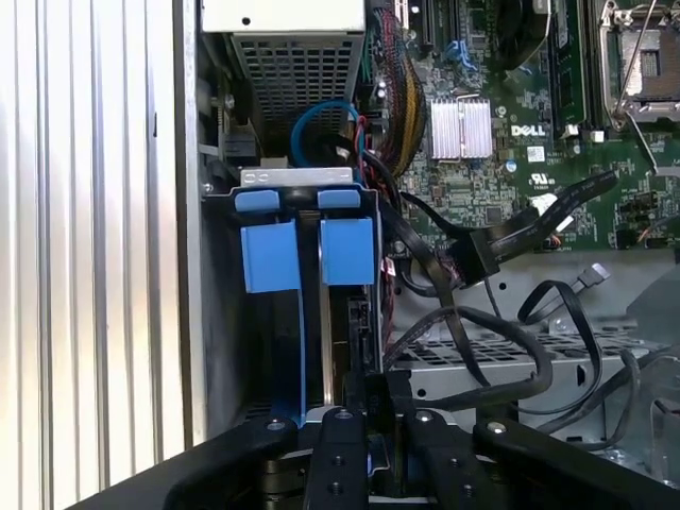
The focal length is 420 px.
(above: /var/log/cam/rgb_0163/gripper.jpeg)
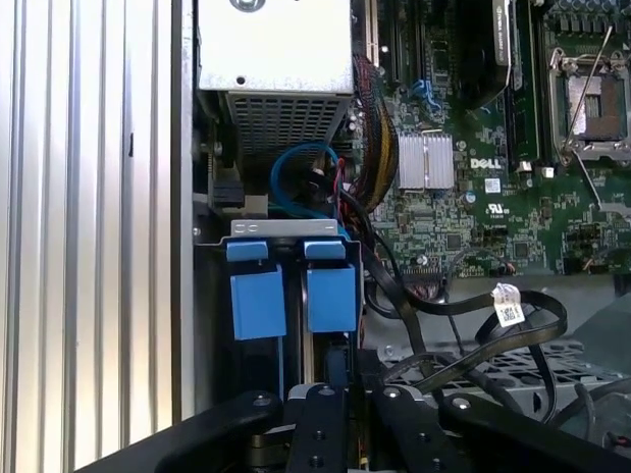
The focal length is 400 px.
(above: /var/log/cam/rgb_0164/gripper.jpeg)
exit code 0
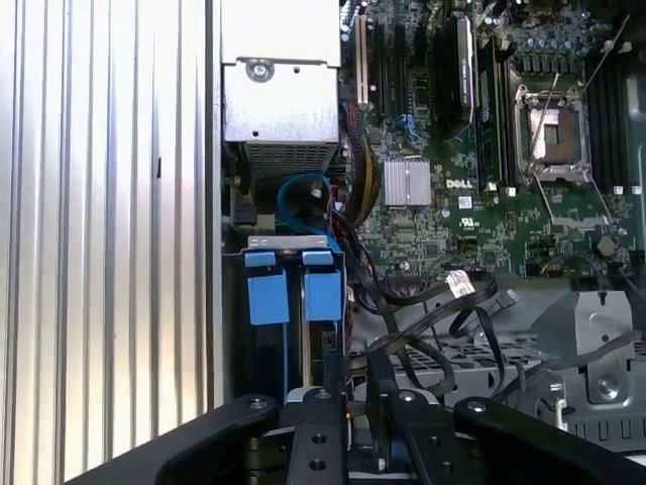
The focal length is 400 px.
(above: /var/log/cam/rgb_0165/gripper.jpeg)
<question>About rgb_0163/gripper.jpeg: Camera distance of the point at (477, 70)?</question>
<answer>310 mm</answer>
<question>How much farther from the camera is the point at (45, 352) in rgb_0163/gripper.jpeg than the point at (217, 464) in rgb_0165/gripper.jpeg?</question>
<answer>211 mm</answer>
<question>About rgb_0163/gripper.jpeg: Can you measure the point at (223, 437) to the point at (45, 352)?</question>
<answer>278 mm</answer>
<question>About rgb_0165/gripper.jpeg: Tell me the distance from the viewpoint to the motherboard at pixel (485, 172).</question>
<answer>372 mm</answer>
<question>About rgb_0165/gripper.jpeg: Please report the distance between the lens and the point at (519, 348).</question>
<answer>359 mm</answer>
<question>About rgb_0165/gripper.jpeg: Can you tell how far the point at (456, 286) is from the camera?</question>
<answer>248 mm</answer>
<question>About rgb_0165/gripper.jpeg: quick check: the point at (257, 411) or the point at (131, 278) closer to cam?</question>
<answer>the point at (257, 411)</answer>
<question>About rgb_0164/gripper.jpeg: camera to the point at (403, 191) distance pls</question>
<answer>312 mm</answer>
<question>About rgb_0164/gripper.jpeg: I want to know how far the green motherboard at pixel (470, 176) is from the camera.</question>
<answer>321 mm</answer>
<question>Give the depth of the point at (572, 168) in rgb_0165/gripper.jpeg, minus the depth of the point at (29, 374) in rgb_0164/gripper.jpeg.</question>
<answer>97 mm</answer>
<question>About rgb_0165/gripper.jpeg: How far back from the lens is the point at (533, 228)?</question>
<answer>387 mm</answer>
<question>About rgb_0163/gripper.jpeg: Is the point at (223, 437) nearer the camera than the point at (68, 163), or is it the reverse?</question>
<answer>the point at (223, 437)</answer>
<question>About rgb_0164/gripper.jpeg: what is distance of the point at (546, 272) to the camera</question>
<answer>325 mm</answer>
